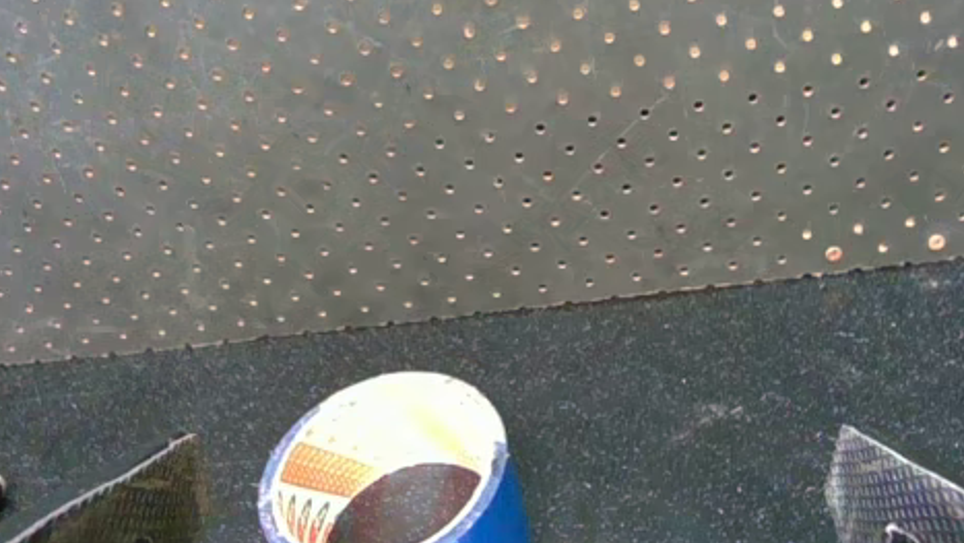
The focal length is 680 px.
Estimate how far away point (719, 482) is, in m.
0.262
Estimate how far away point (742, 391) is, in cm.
29.9
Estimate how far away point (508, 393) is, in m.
0.326
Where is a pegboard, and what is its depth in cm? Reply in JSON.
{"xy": [649, 73], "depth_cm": 31.5}
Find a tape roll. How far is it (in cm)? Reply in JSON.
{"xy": [391, 513], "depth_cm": 27.4}
